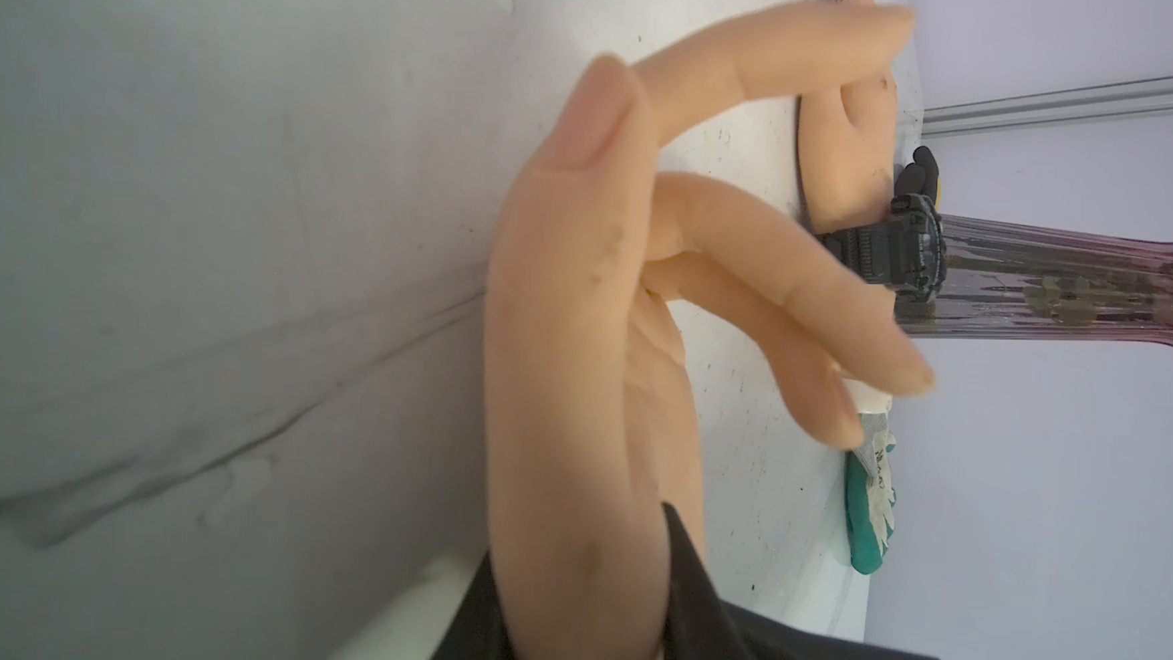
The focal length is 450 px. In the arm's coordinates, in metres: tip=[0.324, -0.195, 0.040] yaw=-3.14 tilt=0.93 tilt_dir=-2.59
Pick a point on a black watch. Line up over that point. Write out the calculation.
Black watch: pixel (895, 253)
Spot straight below the gripper: (518, 489)
Offset right in the picture ≈ 0.200 m
Offset up in the picture ≈ 0.055 m
Picture right, in the arm's axes = (cos(yaw), sin(yaw)) = (cos(-3.14), sin(-3.14)) = (-1.000, -0.002)
Picture up, in the arm's axes = (-sin(yaw), cos(yaw)) = (0.002, -1.000)
Move = offset right × picture right + offset up × picture up = 0.200 × (-1.000, -0.002) + 0.055 × (0.002, -1.000) = (-0.200, -0.055) m
New position = tip + move = (0.324, -0.195) + (-0.200, -0.055) = (0.124, -0.250) m
Length of the move = √((-0.200)² + (-0.055)²) = 0.207 m
Lined up before the move (within 0.02 m)? 0.207 ≥ 0.02, so no
